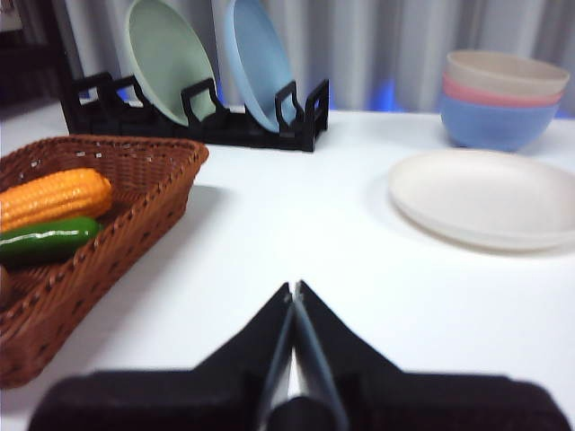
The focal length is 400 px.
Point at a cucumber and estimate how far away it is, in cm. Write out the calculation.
Pixel: (45, 241)
Opposite edges: (47, 222), (54, 261)
Span in pixels = √((54 − 47)² + (261 − 222)²) = 40 px
Real span ≈ 3.1 cm
Distance = focal length × real span ÷ span in pixels = 400 × 3.1 ÷ 40 = 31.0 cm
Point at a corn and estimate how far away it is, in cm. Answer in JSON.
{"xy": [54, 198], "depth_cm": 34.4}
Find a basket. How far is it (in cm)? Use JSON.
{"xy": [136, 225], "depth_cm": 29.7}
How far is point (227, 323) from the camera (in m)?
0.292
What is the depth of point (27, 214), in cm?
33.2
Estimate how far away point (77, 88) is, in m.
0.657
